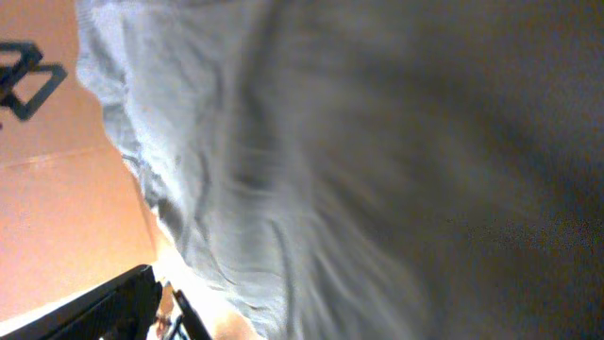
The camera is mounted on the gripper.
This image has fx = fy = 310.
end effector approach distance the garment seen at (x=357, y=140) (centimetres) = 4
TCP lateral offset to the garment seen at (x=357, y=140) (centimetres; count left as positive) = -2
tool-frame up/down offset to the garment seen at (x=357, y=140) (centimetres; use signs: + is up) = 3
